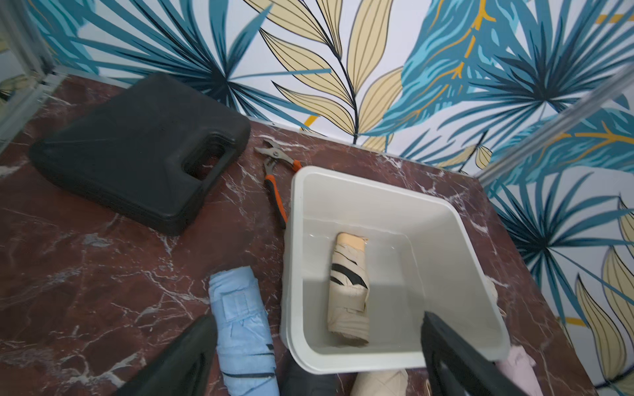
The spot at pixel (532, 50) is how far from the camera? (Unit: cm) Around 49.0 cm.
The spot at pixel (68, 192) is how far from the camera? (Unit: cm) Around 30.9 cm.
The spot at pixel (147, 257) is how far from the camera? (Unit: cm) Around 30.5 cm.
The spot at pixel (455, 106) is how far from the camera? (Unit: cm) Around 58.8 cm.
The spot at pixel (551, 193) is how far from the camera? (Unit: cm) Around 64.9 cm.
